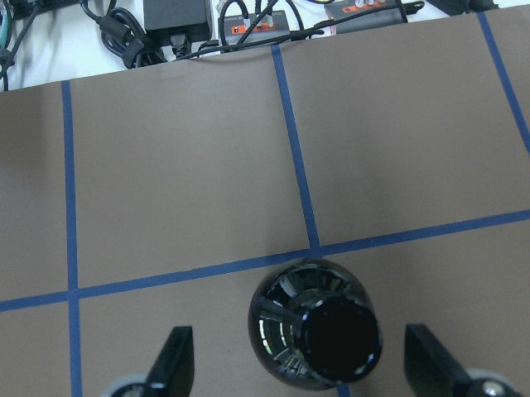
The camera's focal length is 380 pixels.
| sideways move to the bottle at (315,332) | 3 mm right |
